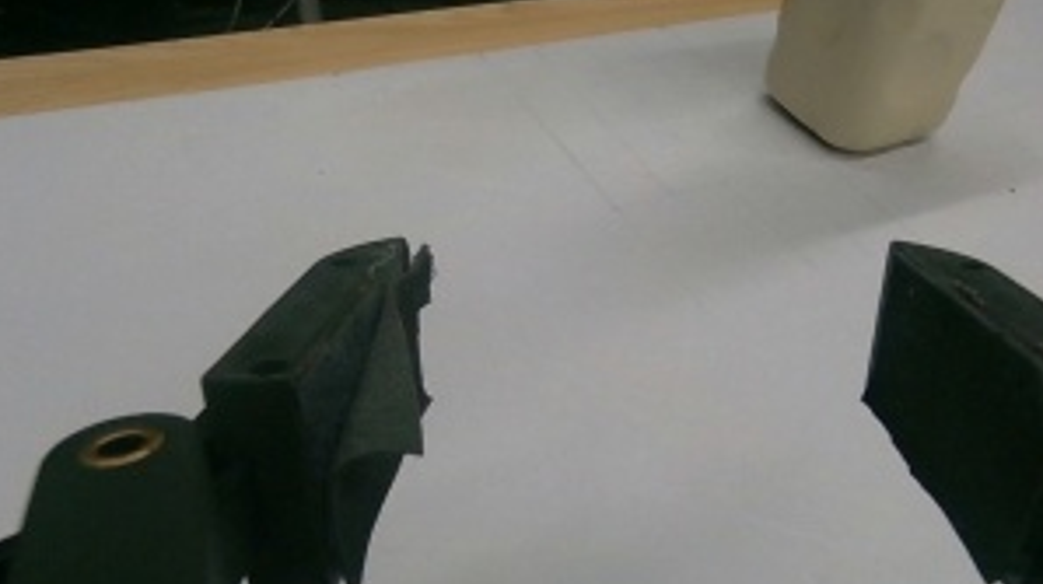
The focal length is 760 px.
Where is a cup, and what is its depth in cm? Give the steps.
Location: (890, 29)
Opposite edges: (786, 0), (983, 49)
Apparent size = √((983 - 786)² + (49 - 0)²) = 203 px
Physical size ≈ 9.7 cm
Depth = focal length × physical size / apparent size = 760 × 9.7 / 203 = 36.3 cm
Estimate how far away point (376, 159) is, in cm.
34.1
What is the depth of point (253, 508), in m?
0.08
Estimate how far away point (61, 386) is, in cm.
23.7
